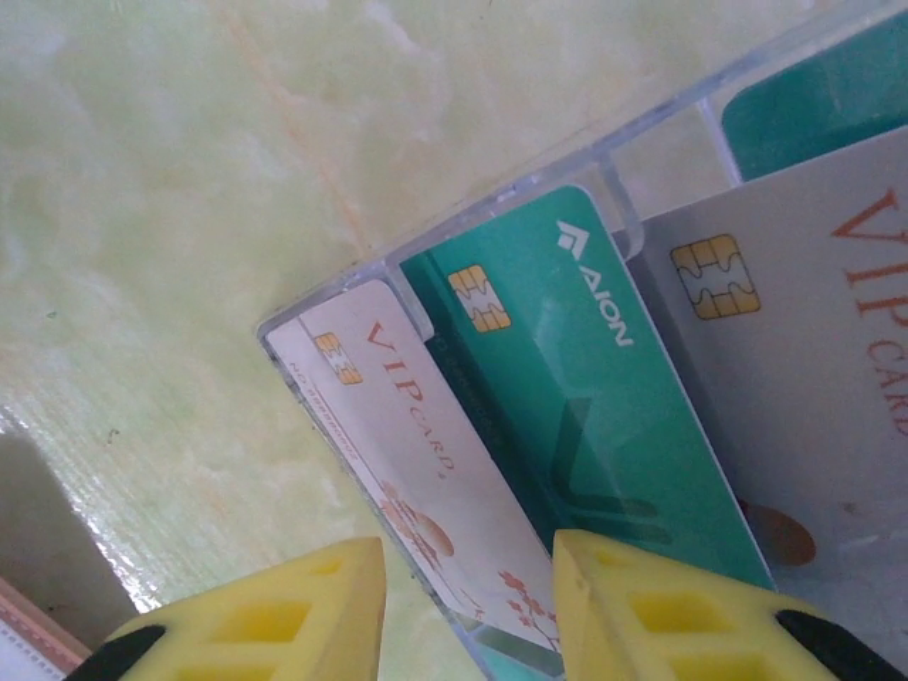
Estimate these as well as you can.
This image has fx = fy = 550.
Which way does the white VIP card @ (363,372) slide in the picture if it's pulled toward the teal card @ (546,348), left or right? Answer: right
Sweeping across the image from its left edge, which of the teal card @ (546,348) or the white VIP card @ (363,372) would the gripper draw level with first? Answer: the white VIP card
